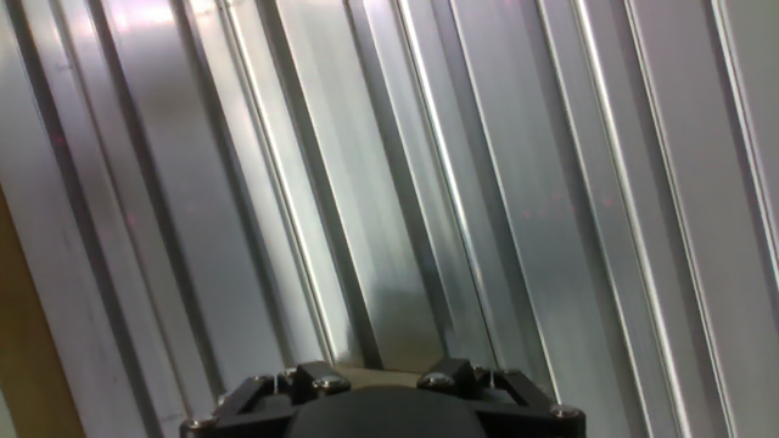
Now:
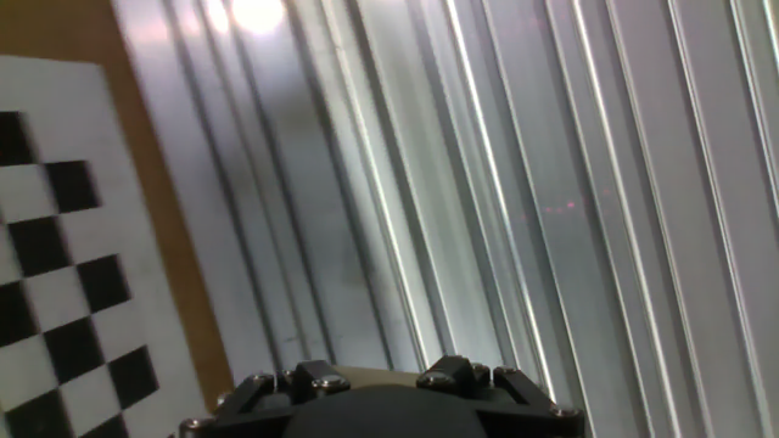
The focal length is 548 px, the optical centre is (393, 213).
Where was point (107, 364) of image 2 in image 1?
out of view
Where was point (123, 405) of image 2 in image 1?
out of view
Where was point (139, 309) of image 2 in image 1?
out of view
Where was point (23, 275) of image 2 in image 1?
out of view
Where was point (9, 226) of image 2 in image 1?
out of view
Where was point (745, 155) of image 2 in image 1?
out of view
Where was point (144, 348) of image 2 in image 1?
out of view
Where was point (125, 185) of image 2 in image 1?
out of view
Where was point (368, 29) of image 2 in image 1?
out of view
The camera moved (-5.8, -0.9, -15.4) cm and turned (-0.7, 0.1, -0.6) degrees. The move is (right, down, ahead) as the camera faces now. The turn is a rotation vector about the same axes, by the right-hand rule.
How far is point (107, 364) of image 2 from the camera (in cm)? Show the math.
Match in image 1: out of view, so can't triangulate
Depth by eye ≈ 32.4 cm
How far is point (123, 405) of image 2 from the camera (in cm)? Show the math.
Match in image 1: out of view, so can't triangulate
Depth by eye ≈ 32.7 cm
